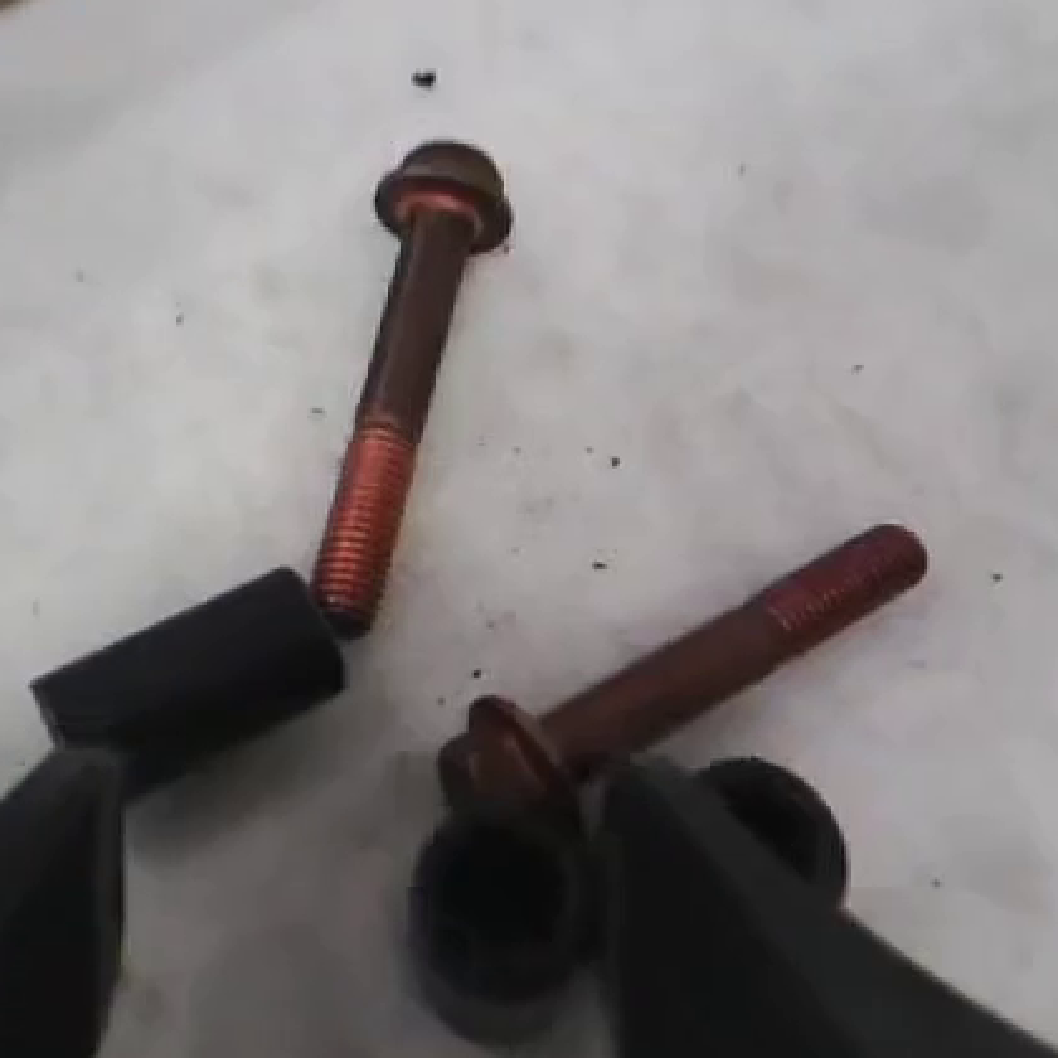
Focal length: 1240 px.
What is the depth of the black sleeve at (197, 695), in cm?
15.0
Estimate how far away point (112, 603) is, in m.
0.16
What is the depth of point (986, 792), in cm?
16.3
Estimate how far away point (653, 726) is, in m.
0.15
